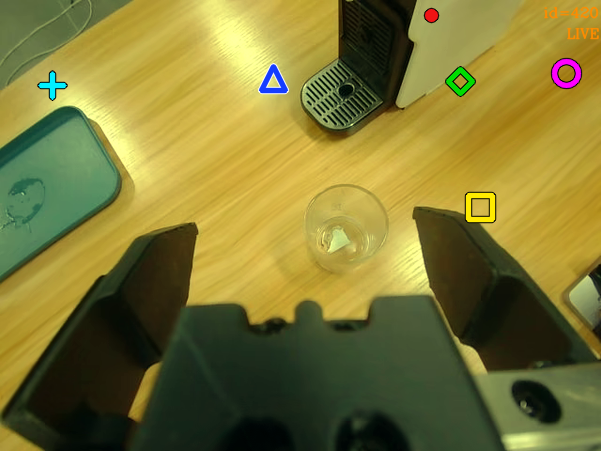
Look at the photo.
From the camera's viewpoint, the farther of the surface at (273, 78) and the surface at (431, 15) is the surface at (273, 78).
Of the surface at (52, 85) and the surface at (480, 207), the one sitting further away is the surface at (52, 85).
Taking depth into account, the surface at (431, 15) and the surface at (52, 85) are 19.9 inches apart.
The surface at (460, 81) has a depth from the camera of 13.9 inches.
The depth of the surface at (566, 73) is 13.7 inches.
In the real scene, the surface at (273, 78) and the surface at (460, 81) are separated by 9.5 inches, point to point.
